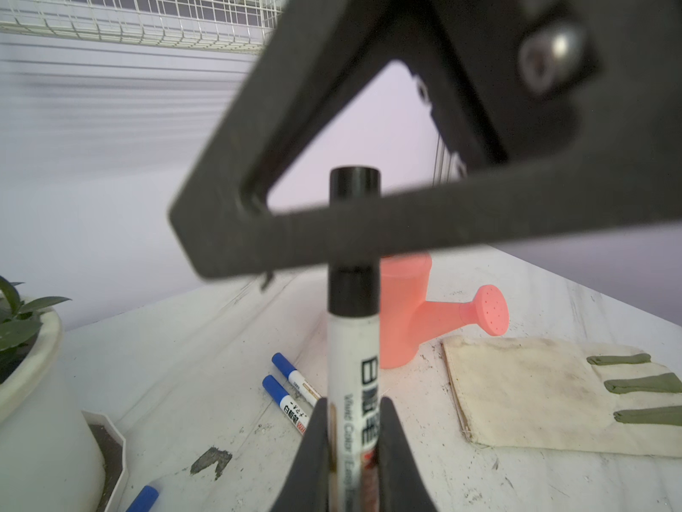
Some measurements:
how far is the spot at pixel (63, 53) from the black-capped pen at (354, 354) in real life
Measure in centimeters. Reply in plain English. Straight-line distance, the black-capped pen at (354, 354) to the spot at pixel (63, 53): 44.1cm.
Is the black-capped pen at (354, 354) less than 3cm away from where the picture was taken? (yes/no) no
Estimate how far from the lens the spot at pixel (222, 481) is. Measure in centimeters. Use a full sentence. From the viewpoint of this photo, the spot at pixel (222, 481) is 24.6cm away.
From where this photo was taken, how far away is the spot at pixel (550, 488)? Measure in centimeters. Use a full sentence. The camera sees the spot at pixel (550, 488) at a depth of 23.1cm.
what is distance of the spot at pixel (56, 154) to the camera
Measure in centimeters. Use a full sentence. The camera is separated from the spot at pixel (56, 154) by 34.0cm.
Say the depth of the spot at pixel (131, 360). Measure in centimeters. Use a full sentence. The z-distance from the camera to the spot at pixel (131, 360) is 35.6cm.
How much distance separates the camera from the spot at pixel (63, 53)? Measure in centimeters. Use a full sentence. The spot at pixel (63, 53) lies at roughly 31.4cm from the camera.
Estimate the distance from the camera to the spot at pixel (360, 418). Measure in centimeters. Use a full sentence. Relative to the camera, the spot at pixel (360, 418) sits at a depth of 6.9cm.
